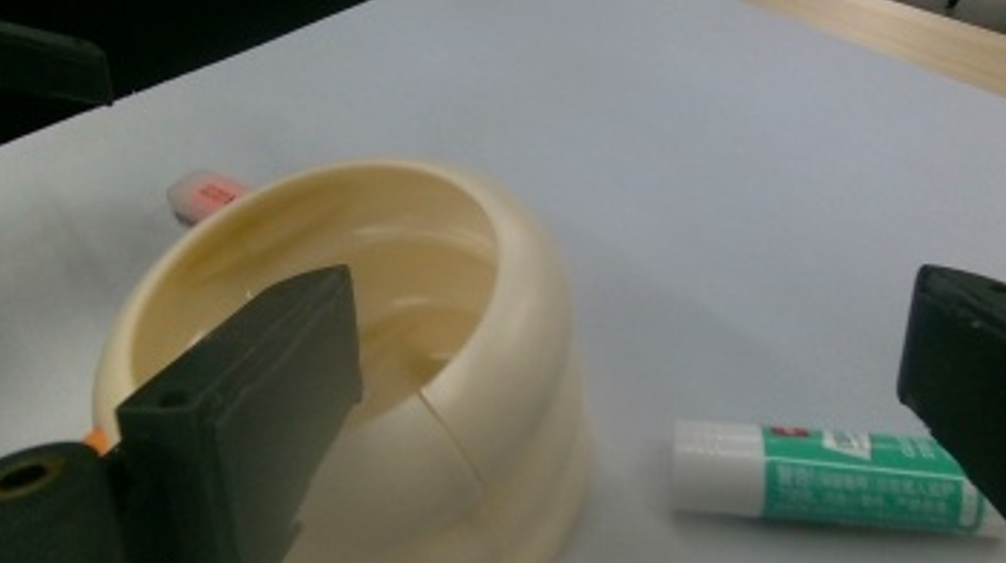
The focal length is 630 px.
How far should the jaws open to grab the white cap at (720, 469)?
around 24 millimeters
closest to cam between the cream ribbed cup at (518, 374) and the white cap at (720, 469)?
the cream ribbed cup
